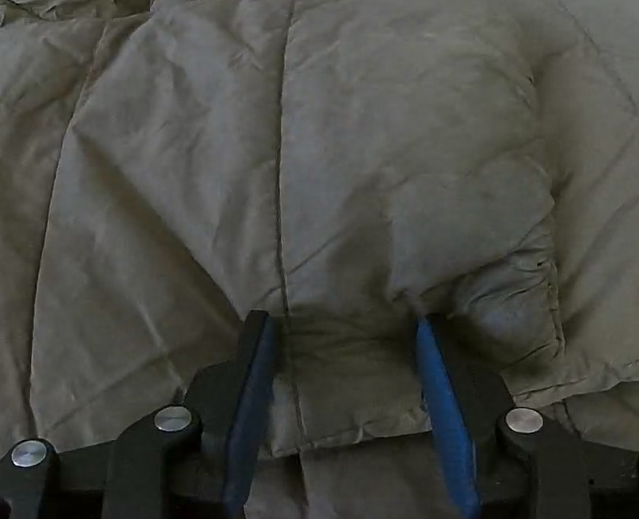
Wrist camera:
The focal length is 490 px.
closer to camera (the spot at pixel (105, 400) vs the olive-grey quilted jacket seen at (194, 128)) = The spot at pixel (105, 400).
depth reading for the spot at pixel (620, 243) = 11 cm.
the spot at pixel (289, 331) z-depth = 11 cm.
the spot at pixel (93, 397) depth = 10 cm.
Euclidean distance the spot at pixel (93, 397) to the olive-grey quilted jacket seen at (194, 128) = 7 cm.
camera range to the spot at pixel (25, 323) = 11 cm.
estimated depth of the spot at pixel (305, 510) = 11 cm.
